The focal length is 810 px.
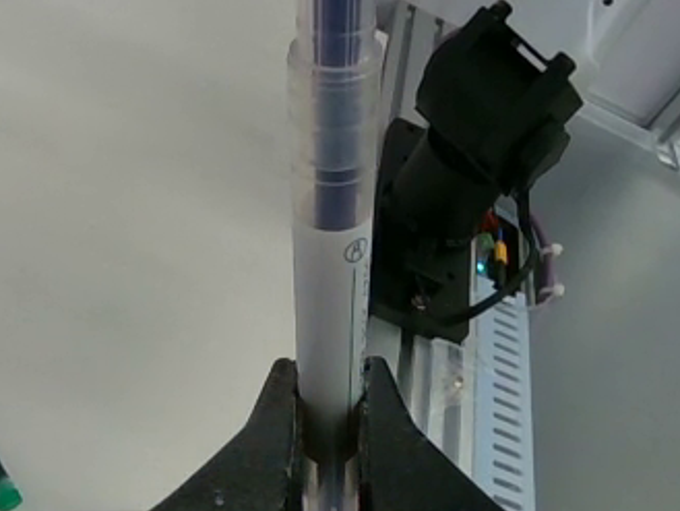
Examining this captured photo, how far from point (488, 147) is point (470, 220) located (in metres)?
0.071

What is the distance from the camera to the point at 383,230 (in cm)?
51.0

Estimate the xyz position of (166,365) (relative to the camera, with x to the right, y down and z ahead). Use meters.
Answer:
(-0.085, 0.054, 0.395)

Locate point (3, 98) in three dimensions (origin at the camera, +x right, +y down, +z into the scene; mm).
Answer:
(-195, -91, 469)

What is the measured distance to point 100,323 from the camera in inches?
15.55

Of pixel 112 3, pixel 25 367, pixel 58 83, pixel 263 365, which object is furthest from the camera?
pixel 112 3

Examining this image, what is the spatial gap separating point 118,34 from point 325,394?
49.6cm

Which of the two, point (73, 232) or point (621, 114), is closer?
point (73, 232)

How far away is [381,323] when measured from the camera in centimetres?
47.5

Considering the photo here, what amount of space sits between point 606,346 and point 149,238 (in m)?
0.315

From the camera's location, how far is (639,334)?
1.900 ft

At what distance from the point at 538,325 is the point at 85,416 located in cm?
30.3

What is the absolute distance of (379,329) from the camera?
0.473m

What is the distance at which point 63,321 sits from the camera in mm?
387

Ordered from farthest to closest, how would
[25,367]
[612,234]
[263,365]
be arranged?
[612,234] → [263,365] → [25,367]

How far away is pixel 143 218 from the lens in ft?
1.490

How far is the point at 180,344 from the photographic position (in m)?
0.408

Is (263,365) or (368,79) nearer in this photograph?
(368,79)

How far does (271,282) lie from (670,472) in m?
0.273

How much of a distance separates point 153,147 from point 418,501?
17.31 inches

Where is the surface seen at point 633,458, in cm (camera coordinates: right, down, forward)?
(18.0, 12.4, 49.1)

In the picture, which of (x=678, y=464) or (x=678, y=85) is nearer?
(x=678, y=464)

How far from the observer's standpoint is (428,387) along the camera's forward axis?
45.6 centimetres
